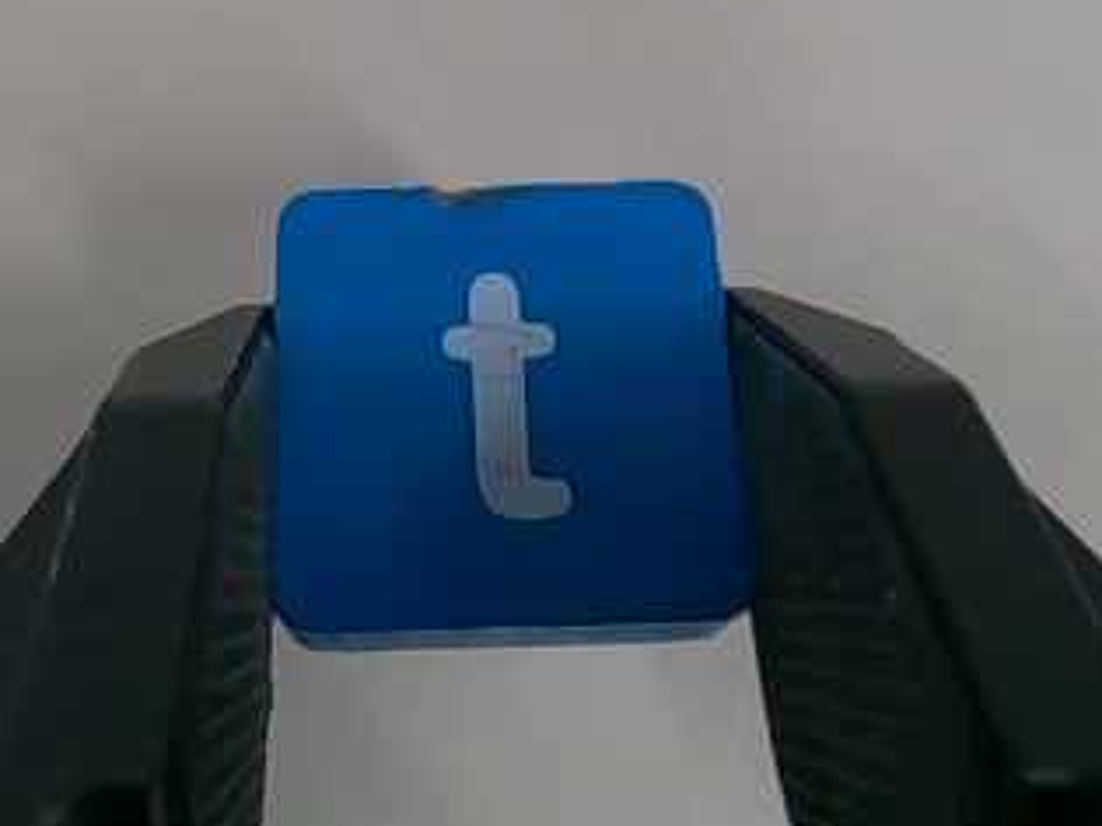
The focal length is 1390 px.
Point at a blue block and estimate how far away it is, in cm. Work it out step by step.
Position in the image: (505, 400)
Opposite edges: (503, 190), (514, 637)
Size in pixels = √((514 - 503)² + (637 - 190)²) = 447 px
Real size ≈ 3.2 cm
Depth = focal length × real size / size in pixels = 1390 × 3.2 / 447 = 10.0 cm
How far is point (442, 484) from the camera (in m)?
0.091
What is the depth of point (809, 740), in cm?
7.7
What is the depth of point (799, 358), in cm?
8.3
